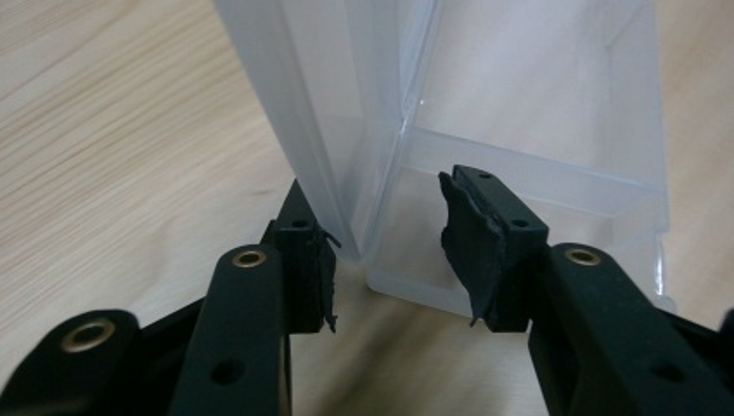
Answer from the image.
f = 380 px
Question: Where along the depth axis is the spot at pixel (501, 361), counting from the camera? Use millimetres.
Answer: approximately 99 millimetres

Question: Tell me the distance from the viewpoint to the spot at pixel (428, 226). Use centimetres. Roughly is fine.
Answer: approximately 11 centimetres

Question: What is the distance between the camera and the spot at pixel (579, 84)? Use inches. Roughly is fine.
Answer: approximately 5 inches

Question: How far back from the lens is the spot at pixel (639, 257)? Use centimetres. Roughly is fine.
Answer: approximately 10 centimetres

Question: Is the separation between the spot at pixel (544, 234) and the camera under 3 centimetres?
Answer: no

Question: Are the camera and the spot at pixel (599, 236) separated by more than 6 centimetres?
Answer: yes

